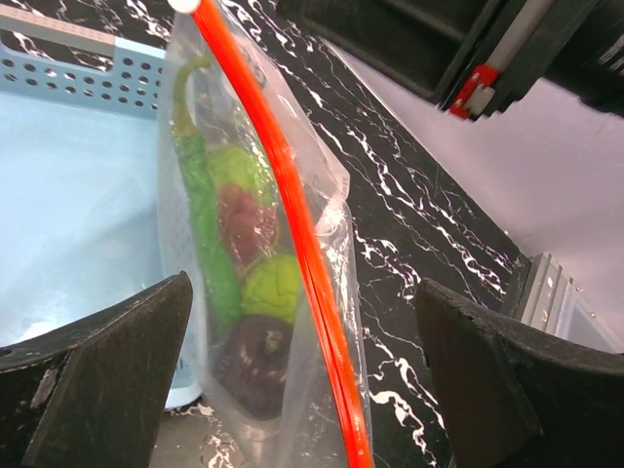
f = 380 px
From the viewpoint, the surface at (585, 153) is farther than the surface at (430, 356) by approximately 41.5cm.
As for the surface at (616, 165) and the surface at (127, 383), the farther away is the surface at (616, 165).
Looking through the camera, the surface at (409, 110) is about 64.8cm away.
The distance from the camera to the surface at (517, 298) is 58.2cm.
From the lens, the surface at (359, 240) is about 47.2cm away.
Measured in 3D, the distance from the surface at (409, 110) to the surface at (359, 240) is 30.1cm.
